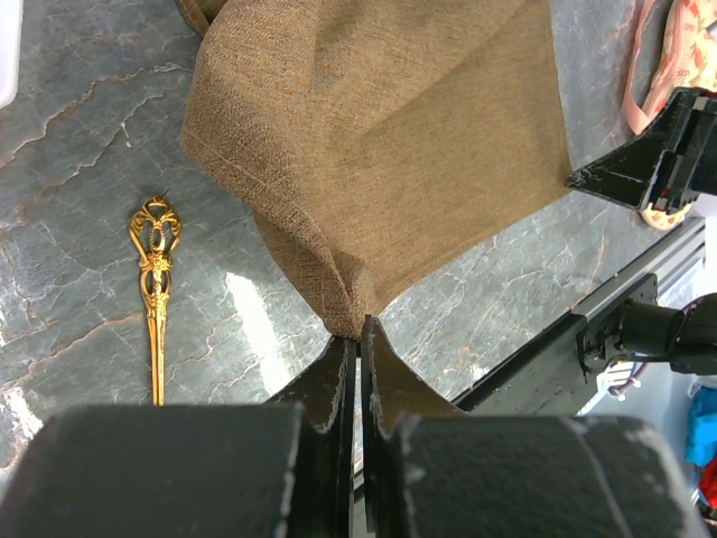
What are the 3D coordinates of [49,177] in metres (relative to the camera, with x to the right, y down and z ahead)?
(-0.146, -0.043, 0.201)

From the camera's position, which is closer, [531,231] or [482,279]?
[482,279]

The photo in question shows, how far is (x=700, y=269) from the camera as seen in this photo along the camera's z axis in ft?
2.403

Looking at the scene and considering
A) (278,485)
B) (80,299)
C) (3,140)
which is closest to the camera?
(278,485)

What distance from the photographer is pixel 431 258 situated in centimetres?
35.1

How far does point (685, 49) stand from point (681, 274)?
335 mm

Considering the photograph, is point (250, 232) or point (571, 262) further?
point (571, 262)

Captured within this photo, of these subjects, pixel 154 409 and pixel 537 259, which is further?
pixel 537 259

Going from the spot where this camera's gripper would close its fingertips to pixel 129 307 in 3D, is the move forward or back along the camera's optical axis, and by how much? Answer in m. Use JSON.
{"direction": "forward", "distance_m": 0.079}

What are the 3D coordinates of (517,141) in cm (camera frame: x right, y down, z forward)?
(13.7, -11.6, 39.3)

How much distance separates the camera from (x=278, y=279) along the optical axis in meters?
0.277

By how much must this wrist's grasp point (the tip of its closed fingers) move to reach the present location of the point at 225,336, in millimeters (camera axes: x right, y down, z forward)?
(-81, 21, 112)

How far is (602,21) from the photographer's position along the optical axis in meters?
0.459

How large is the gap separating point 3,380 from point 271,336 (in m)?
0.134

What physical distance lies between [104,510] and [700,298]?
61.7cm

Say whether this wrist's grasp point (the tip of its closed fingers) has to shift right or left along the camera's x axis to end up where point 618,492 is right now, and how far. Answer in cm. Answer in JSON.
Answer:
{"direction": "right", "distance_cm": 1.9}

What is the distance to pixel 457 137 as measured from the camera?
348 mm

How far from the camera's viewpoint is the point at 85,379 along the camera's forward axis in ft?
0.723

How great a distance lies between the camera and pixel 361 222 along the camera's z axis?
0.304 m

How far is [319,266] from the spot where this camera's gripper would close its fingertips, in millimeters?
24

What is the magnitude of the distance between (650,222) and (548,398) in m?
0.277

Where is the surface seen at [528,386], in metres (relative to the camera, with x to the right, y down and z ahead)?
(0.172, 0.121, 0.460)

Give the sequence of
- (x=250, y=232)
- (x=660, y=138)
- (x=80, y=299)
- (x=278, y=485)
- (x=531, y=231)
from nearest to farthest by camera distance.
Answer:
(x=278, y=485), (x=80, y=299), (x=250, y=232), (x=660, y=138), (x=531, y=231)

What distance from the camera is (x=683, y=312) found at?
51.0cm

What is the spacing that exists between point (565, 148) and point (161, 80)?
37.3 centimetres

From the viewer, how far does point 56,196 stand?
0.669 ft

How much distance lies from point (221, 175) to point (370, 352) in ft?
0.331
